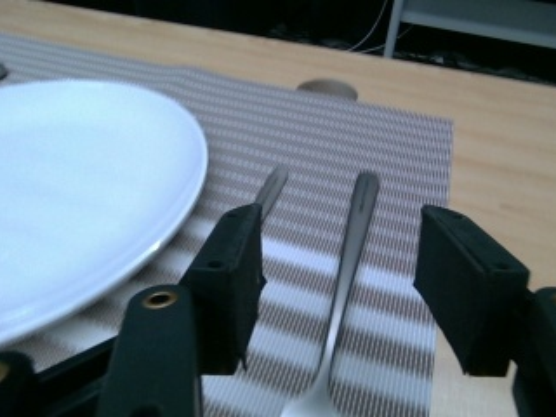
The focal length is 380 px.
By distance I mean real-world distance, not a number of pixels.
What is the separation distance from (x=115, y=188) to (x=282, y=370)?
13.7 centimetres

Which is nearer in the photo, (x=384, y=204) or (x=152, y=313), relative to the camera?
(x=152, y=313)

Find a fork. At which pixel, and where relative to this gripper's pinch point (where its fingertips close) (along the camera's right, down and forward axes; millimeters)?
(344,282), offset (13, 28, 62)

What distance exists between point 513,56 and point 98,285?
2.002m

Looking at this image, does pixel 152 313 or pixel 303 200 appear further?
pixel 303 200

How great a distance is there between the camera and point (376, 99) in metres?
0.294

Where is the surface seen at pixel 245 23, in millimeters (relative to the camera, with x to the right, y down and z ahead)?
(-134, -790, 1621)

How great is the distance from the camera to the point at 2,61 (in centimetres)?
33.9

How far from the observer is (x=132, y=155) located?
238mm

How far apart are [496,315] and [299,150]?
189 mm

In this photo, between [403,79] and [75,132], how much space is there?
25.6 centimetres

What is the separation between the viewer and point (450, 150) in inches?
9.61

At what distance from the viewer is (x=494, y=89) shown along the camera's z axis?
1.002ft

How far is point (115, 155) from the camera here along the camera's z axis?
0.239 m

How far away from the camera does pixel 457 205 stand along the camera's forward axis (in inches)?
8.19

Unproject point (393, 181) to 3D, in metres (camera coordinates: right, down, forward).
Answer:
(0.070, -0.016, 0.223)

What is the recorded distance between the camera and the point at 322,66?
13.18 inches

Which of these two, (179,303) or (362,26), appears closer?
(179,303)
